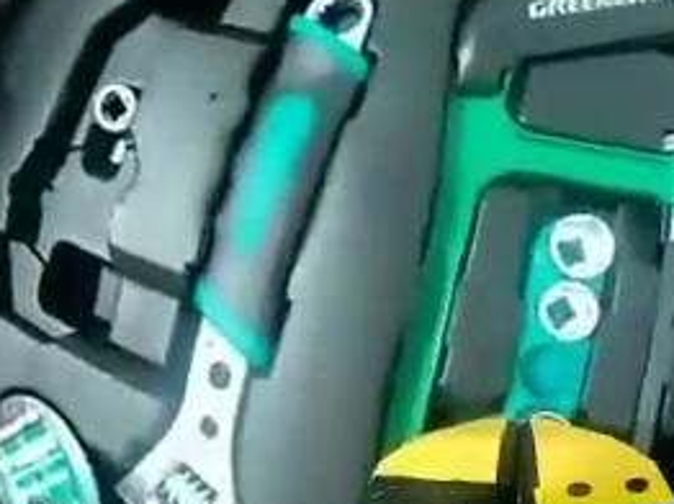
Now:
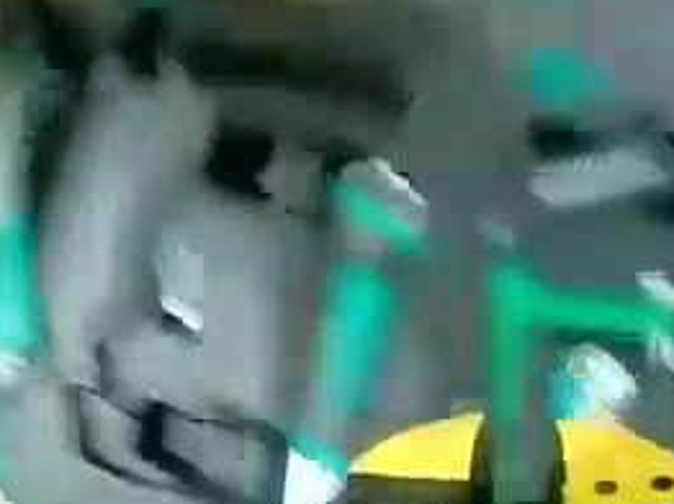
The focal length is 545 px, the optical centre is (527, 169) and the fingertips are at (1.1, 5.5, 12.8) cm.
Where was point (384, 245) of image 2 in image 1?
[336, 66]
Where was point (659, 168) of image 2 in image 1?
out of view
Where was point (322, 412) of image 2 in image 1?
[238, 258]
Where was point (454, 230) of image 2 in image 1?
[424, 56]
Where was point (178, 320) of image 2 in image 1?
[108, 157]
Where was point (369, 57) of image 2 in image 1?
out of view
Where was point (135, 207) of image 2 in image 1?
[84, 45]
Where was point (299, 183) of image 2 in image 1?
[261, 15]
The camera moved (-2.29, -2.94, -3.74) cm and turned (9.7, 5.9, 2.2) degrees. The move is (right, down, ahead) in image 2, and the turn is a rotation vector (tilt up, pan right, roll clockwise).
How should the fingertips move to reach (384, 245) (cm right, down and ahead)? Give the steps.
Match in image 1: (336, 66)
Lens distortion: small
Without the rotation = (336, 66) rotated by (-9.7, -5.9, -2.2) degrees = (272, 166)
Disparity in x = 272 - 384 = -112 px
Pixels from centre = 272 - 527 = -255 px
Depth = (focal length * move right - pixels from centre * move ahead) / disparity = (545 * (-2.29) - (-255) * (-3.74)) / (-112) = (-1248.05 - 953.7) / (-112) = -2201.75 / (-112) = 19.7 cm
Right of the camera ≈ -5.3 cm
Down from the camera ≈ 2.8 cm
Offset = (right, down, depth) - fingertips = (-5.3, 2.8, 19.7) - (1.1, 5.5, 12.8) = (-6.4, -2.7, 6.9) cm
Between the fingers? no
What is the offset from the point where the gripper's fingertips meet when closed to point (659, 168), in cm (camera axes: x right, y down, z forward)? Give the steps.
Match in image 1: out of view, so can't triangulate
Depth by eye ≈ 23.5 cm
Right of the camera = (x - centre x) * depth / focal length = (659 - 527) * 23.5 / 545 = 5.7 cm
Down from the camera = (y - centre y) * depth / focal length = (168 - 169) * 23.5 / 545 = 0.0 cm
Offset = (right, down, depth) - fingertips = (5.7, 0.0, 23.5) - (1.1, 5.5, 12.8) = (4.6, -5.5, 10.7) cm
Between the fingers? no
